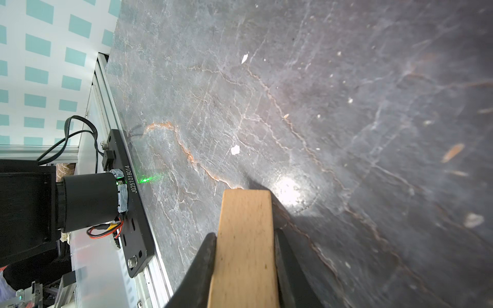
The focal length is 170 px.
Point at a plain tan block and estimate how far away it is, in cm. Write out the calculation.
Position in the image: (244, 282)
Opposite edges: (216, 248), (274, 248)
Size in pixels = 274 - 216 = 58 px
Actual size ≈ 2.6 cm
Depth = focal length * actual size / size in pixels = 170 * 2.6 / 58 = 7.6 cm
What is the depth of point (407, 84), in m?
0.065
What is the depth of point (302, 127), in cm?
9.1
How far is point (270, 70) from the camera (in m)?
0.103
